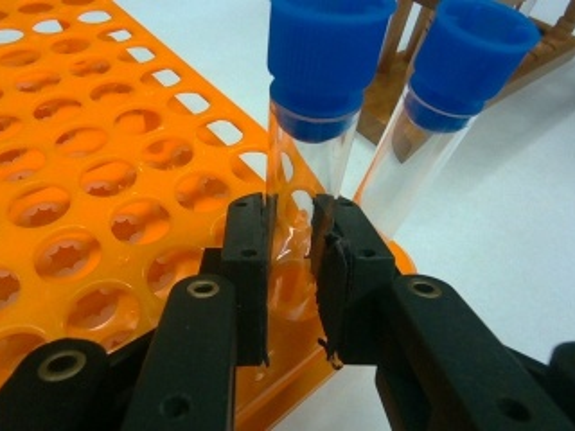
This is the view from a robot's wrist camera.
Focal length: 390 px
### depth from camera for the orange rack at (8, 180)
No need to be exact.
Approximately 5 inches.

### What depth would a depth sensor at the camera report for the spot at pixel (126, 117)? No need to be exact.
Approximately 6 inches.

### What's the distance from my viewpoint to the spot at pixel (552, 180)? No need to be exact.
Approximately 9 inches.

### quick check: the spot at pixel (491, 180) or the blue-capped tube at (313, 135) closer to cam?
The blue-capped tube at (313, 135).

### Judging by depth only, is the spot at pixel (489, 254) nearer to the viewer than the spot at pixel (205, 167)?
No.

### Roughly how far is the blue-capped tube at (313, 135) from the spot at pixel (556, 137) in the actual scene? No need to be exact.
Approximately 11 inches.

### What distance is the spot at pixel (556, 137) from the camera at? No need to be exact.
Approximately 11 inches.

